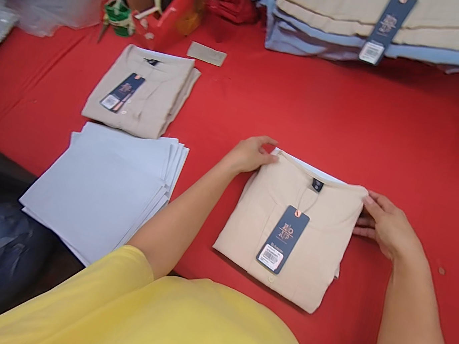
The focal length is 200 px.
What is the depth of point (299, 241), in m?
0.372
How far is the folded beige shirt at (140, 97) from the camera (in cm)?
52.3
